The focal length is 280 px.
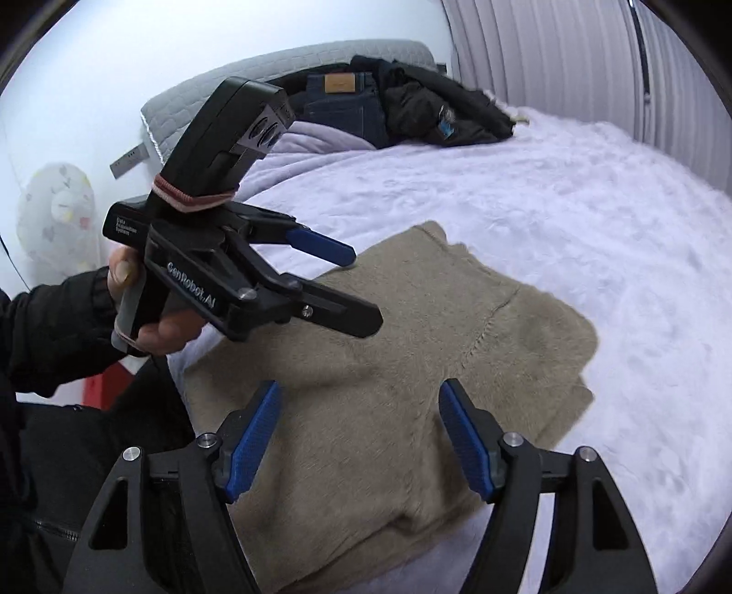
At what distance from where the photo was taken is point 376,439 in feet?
0.445

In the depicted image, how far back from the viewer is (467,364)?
159 mm

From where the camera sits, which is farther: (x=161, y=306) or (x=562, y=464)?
(x=161, y=306)

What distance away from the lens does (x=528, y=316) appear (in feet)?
0.586

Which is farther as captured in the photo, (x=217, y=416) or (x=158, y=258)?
(x=217, y=416)

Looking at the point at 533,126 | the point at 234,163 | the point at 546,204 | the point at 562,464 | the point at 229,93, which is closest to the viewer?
the point at 562,464

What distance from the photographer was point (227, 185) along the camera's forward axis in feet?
0.423

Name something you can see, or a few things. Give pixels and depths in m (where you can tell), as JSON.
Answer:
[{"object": "sweater", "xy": [458, 347], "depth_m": 0.172}, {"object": "grey headboard", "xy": [275, 69]}]

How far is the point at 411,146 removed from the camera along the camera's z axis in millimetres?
664

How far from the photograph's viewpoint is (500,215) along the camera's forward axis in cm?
34.0

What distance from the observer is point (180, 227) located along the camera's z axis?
0.360 feet

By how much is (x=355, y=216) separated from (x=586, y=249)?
1.107ft

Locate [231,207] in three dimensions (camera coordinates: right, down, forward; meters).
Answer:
(-0.086, -0.071, 0.167)

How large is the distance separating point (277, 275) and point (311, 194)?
459 mm

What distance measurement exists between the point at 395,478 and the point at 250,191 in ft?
2.237

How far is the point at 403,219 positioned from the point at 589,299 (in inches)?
10.47

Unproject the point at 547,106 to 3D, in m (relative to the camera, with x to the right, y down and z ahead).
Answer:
(1.211, -1.315, 1.113)

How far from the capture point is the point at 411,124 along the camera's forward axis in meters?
0.608
